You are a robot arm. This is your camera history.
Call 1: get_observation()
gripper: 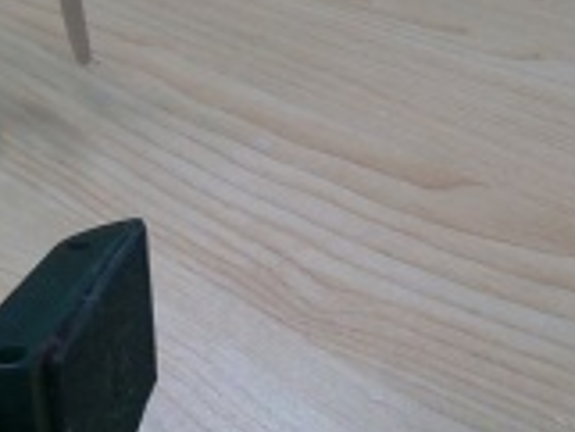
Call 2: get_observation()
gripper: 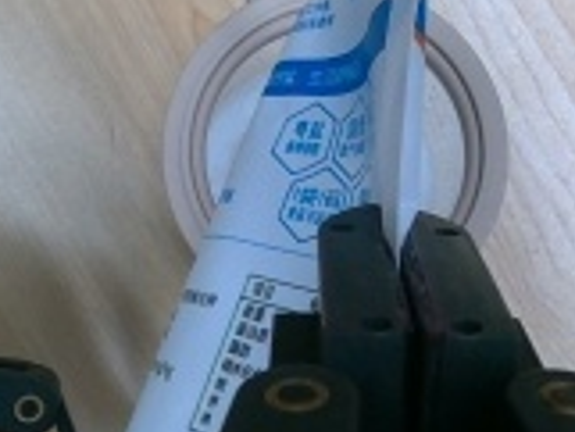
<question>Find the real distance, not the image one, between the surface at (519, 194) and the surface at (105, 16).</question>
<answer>Between the surface at (519, 194) and the surface at (105, 16), the distance is 156 mm.</answer>
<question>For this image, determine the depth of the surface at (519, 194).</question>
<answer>Judging by eye, the surface at (519, 194) is 270 mm from the camera.</answer>
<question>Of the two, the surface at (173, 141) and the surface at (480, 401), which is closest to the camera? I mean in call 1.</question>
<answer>Of the surface at (173, 141) and the surface at (480, 401), the camera is closer to the surface at (480, 401).</answer>
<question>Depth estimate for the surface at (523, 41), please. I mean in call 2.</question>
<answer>Seen from the camera, the surface at (523, 41) lies at a depth of 273 mm.</answer>
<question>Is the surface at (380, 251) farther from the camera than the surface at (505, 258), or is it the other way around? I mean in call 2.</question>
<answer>For the surface at (380, 251) versus the surface at (505, 258), the deeper object is the surface at (505, 258).</answer>
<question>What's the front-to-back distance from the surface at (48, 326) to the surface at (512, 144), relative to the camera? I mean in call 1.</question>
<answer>Behind the surface at (48, 326), at a greater camera distance, sits the surface at (512, 144), by 177 mm.</answer>
